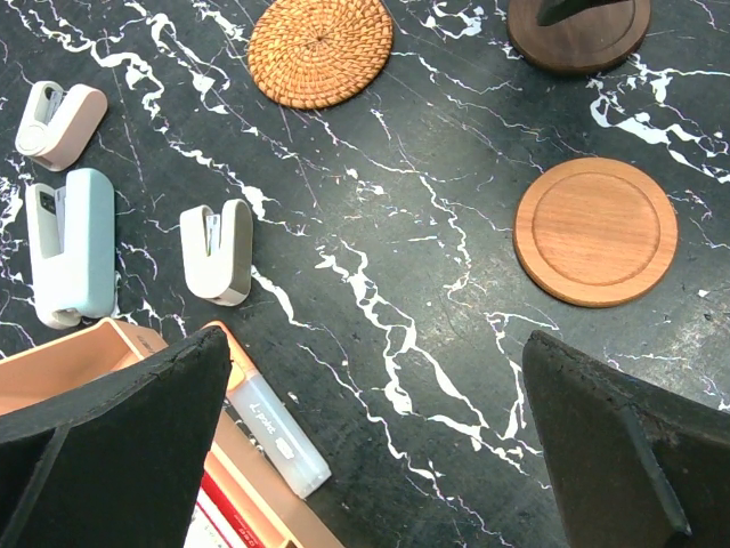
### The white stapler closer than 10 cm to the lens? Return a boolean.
false

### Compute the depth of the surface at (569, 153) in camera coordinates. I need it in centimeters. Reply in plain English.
I'd estimate 29.9 cm.

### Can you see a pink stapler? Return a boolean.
true

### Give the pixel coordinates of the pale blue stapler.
(72, 247)

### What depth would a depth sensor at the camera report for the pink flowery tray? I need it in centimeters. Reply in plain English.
No pink flowery tray in view, so I can't say.

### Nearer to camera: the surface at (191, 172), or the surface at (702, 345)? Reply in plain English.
The surface at (702, 345) is nearer the lens.

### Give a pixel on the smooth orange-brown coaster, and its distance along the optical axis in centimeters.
(597, 233), 27.7 cm

